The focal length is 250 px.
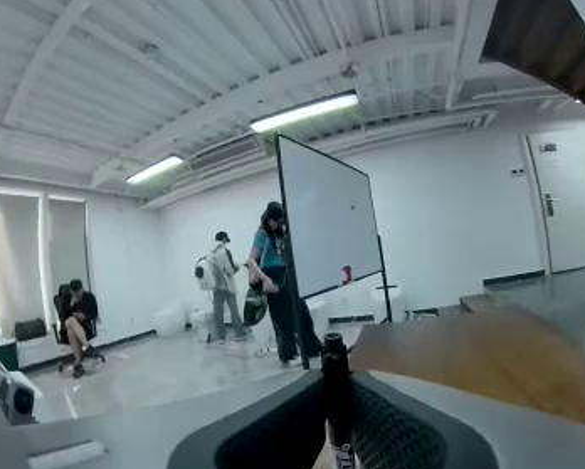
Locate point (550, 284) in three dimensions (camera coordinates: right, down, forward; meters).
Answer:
(2.867, 0.571, 1.950)

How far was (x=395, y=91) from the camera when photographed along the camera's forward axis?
2447mm

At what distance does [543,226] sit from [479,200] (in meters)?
0.902

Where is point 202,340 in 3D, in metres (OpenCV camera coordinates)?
(-1.408, 1.597, 3.718)

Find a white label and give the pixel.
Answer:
[340, 454]

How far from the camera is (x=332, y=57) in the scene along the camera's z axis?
1.987 meters

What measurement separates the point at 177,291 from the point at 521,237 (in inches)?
224.19

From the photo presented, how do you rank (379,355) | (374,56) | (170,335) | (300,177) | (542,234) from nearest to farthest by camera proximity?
(379,355) < (300,177) < (374,56) < (542,234) < (170,335)

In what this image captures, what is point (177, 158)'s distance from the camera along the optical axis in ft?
10.402

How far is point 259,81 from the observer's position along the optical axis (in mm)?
2304

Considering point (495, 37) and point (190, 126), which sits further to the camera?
point (190, 126)

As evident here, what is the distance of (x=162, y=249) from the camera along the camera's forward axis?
4.972 metres

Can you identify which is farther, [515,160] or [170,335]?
[170,335]

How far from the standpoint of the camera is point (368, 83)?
240.6cm

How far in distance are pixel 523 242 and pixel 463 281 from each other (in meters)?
0.935

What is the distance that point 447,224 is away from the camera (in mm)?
2854

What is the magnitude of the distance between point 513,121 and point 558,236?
1.634 metres

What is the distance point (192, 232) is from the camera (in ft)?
15.172
